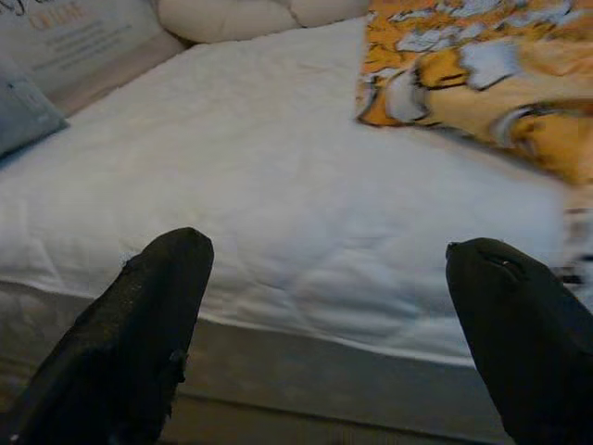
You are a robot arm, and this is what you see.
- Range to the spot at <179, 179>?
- 56.2 centimetres
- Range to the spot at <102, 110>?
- 94.0 centimetres
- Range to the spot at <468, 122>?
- 45.0 centimetres
